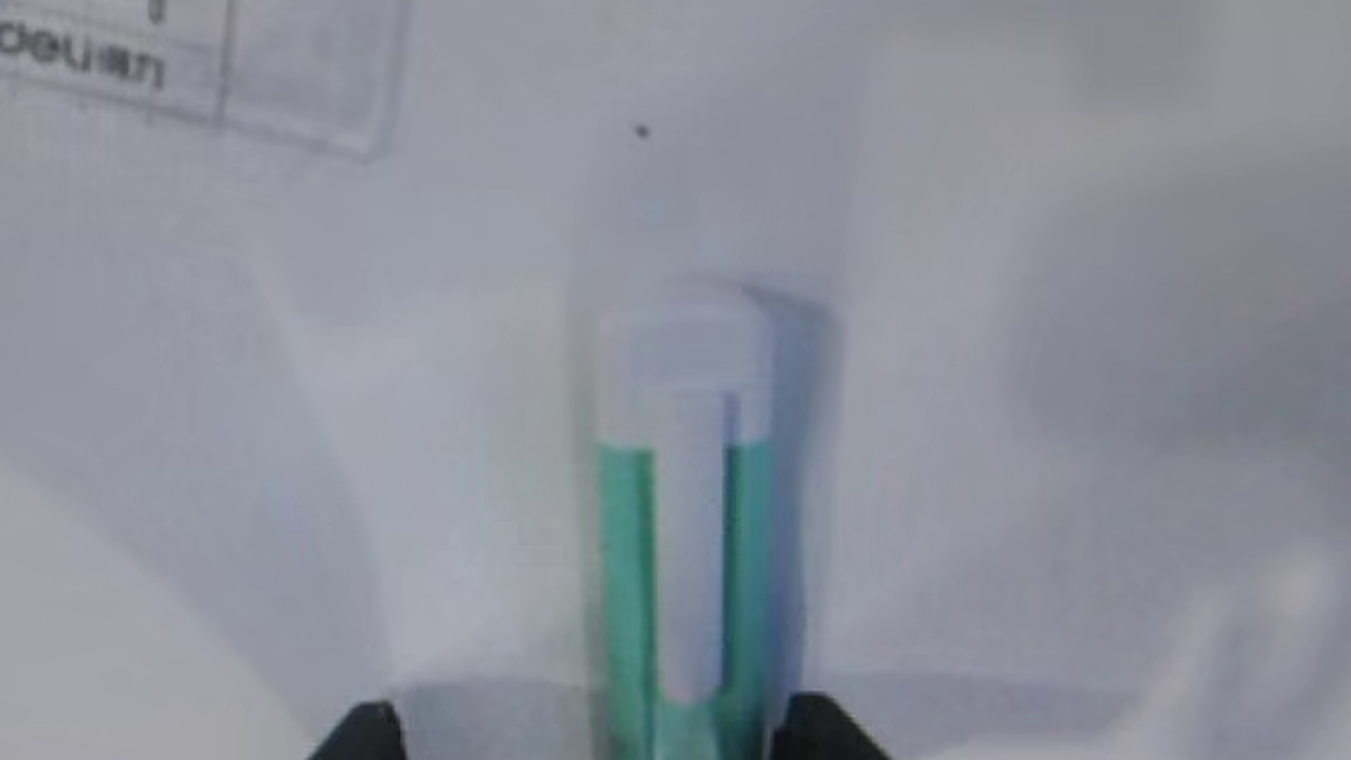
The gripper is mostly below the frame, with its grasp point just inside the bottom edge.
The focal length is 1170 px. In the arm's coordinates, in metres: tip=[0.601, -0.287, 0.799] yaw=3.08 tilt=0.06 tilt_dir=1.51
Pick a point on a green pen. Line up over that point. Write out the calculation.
Green pen: pixel (685, 680)
Where the gripper would land: (581, 714)
Gap right in the picture ≈ 0.009 m
Gap up in the picture ≈ 0.012 m
Picture right, in the arm's axes = (cos(yaw), sin(yaw)) = (cos(3.08), sin(3.08)) = (-0.998, 0.062)
Picture up, in the arm's axes = (-sin(yaw), cos(yaw)) = (-0.062, -0.998)
Move = gap right × picture right + gap up × picture up = 0.009 × (-0.998, 0.062) + 0.012 × (-0.062, -0.998) = (-0.010, -0.011) m
Goal = tip + move = (0.601, -0.287) + (-0.010, -0.011) = (0.591, -0.298) m
Distance to move = √((-0.010)² + (-0.011)²) = 0.015 m
Already lined up (within 0.02 m)? 0.015 < 0.02, so yes
